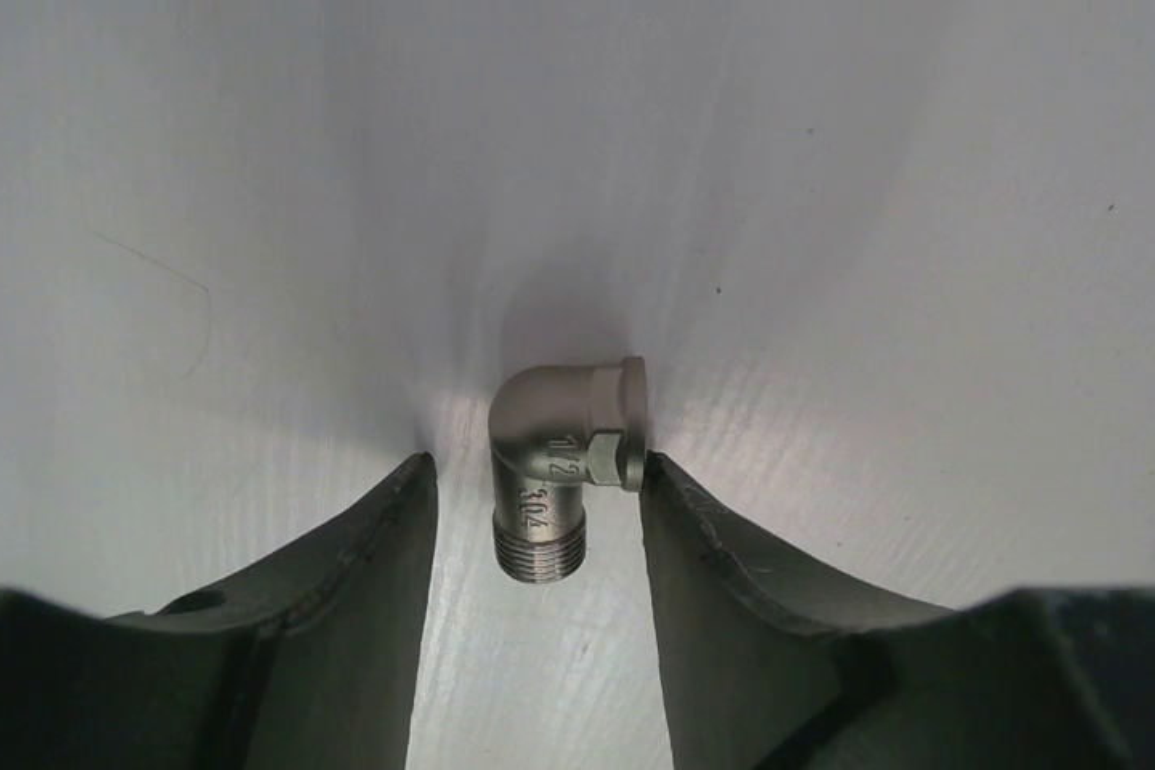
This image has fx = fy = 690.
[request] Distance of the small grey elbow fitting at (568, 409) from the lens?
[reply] about 13 centimeters
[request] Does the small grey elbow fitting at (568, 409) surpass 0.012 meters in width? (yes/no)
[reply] yes
